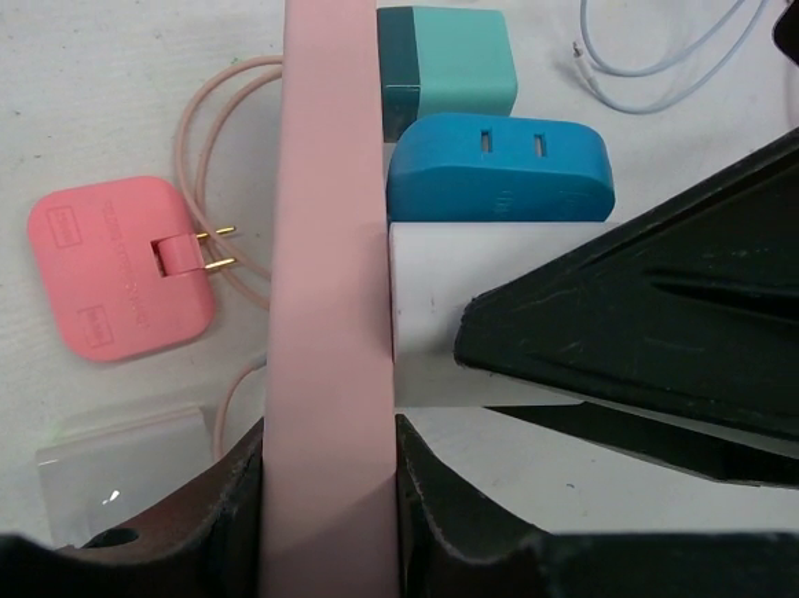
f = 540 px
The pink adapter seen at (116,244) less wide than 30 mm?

No.

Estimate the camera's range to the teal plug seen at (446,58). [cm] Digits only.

16.9

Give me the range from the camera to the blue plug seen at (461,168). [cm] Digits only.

12.3

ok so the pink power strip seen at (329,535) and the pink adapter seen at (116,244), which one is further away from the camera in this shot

pink adapter

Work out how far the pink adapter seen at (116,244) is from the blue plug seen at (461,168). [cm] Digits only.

13.6

